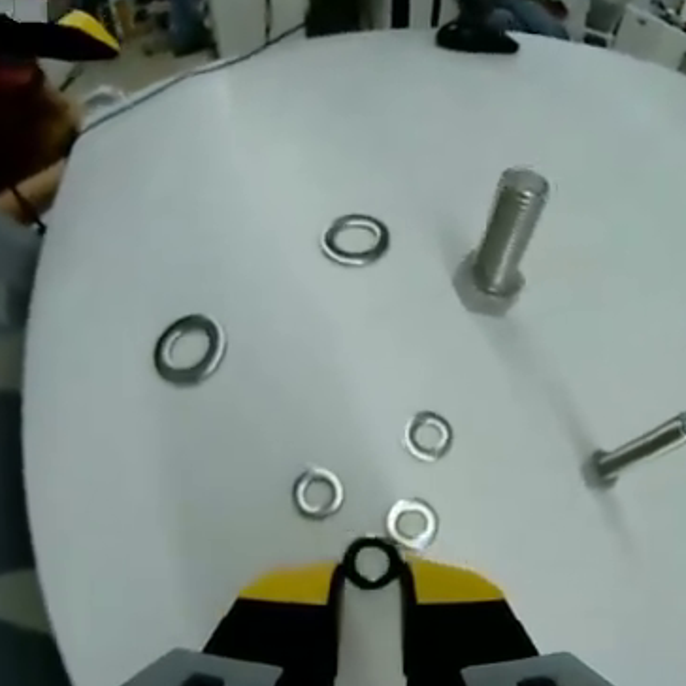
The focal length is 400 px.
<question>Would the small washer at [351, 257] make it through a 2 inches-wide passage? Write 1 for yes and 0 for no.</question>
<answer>1</answer>
